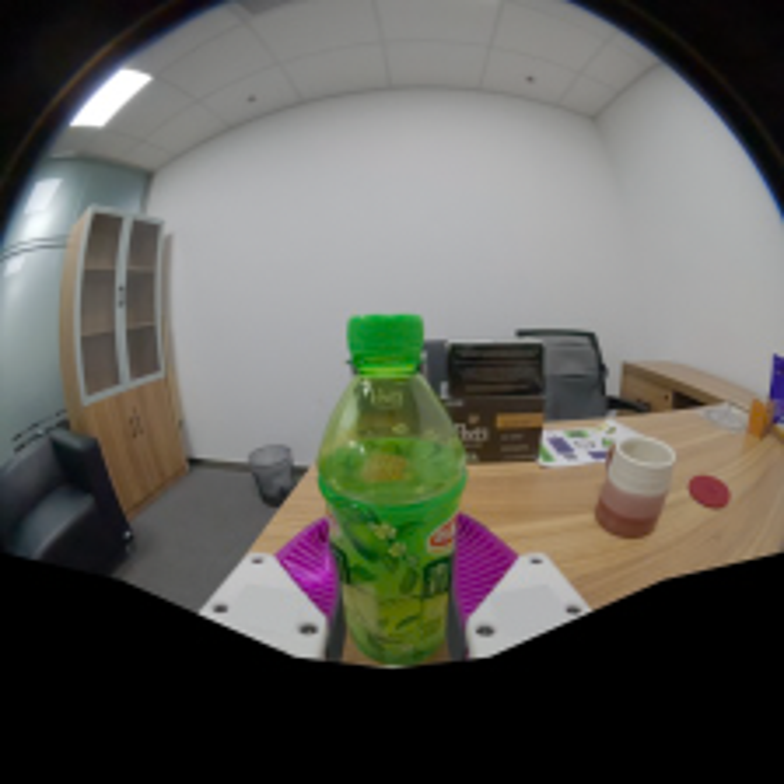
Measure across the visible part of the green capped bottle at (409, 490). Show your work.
Actual span ≈ 4.3 cm
Edges: (323, 490), (460, 490)
Span in the image = 460 − 323 = 137 px
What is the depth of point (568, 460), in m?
0.382
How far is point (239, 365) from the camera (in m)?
1.745
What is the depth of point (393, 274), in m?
1.548
